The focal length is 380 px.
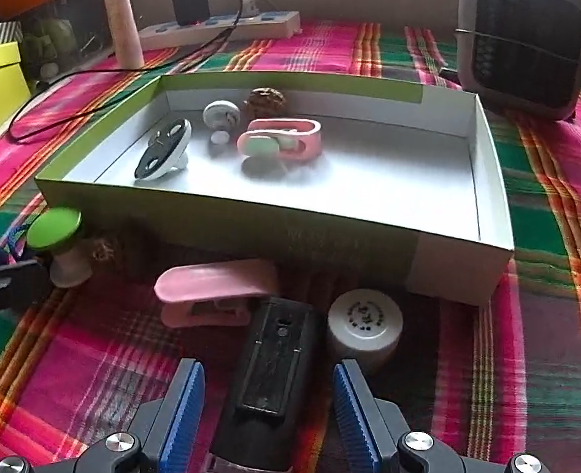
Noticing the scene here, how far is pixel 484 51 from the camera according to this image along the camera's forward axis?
0.258m

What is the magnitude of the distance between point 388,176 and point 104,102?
30.2 centimetres

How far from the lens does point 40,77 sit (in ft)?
1.641

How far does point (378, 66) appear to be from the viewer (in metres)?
0.339

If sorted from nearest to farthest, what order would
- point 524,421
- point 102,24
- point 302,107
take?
point 524,421
point 302,107
point 102,24

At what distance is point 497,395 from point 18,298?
8.09 inches

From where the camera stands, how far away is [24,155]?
0.293 m

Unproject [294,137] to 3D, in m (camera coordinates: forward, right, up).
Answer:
(0.215, 0.003, 0.058)

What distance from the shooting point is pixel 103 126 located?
23.0 centimetres

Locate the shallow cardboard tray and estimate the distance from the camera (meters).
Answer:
[452,268], 0.134 meters

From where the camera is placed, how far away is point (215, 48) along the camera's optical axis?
440mm

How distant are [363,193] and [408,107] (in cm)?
8.7

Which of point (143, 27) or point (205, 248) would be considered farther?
point (143, 27)

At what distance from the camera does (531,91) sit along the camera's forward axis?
25.6cm

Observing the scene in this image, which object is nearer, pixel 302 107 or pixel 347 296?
pixel 347 296

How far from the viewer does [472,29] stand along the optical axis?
25.3cm

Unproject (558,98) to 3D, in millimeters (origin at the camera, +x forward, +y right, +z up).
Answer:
(245, 228, 122)

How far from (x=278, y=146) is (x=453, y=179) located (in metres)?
0.105
